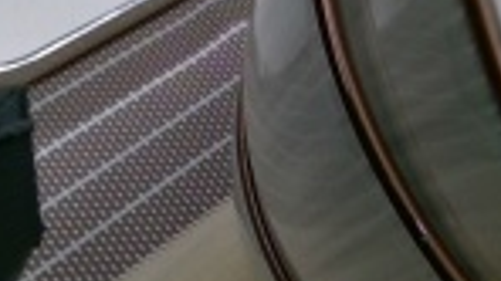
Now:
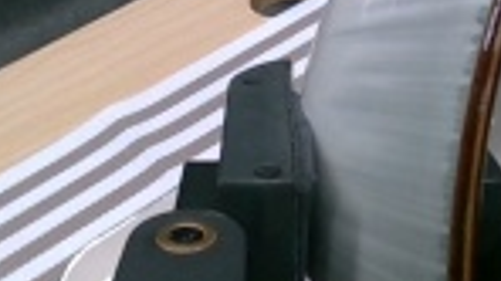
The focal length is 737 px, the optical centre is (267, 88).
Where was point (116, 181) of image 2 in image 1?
out of view
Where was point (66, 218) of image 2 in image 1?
out of view
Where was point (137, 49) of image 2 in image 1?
out of view
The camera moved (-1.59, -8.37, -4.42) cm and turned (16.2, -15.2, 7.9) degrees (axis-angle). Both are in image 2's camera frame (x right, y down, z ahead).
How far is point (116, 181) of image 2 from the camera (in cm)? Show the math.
Same point in image 1: out of view, so can't triangulate
Depth by eye ~ 38.4 cm
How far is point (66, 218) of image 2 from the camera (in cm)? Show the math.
Same point in image 1: out of view, so can't triangulate
Depth by eye ~ 36.9 cm
